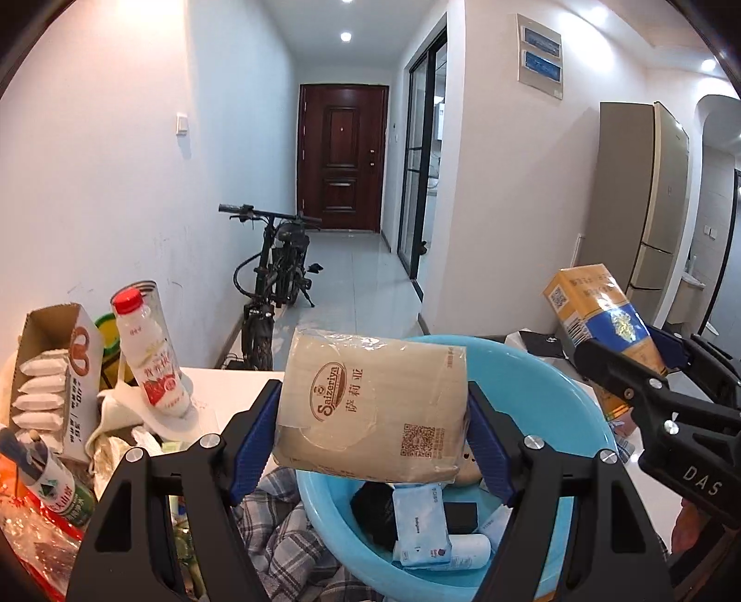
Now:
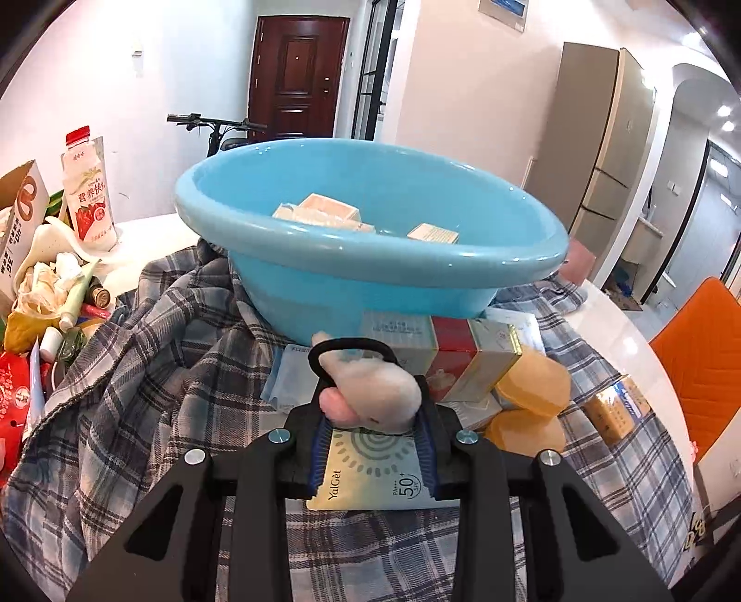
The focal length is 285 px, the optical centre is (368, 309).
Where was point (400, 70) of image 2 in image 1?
[451, 160]
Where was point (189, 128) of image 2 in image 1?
[242, 220]
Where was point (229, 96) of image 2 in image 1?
[277, 168]
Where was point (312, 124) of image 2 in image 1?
[360, 198]
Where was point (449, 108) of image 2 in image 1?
[500, 194]
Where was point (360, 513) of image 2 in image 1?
out of view
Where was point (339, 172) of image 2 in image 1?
hidden
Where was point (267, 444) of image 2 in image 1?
on the gripper
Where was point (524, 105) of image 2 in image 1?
[570, 180]
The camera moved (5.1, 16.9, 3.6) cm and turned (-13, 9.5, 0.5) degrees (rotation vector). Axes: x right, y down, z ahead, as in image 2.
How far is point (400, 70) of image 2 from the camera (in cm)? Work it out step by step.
Match in image 1: (451, 160)
Lens distortion: too large to triangulate
Estimated depth ≈ 108.6 cm
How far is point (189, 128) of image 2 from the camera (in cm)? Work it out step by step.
Match in image 1: (242, 220)
Lens distortion: too large to triangulate
Estimated depth ≈ 85.5 cm
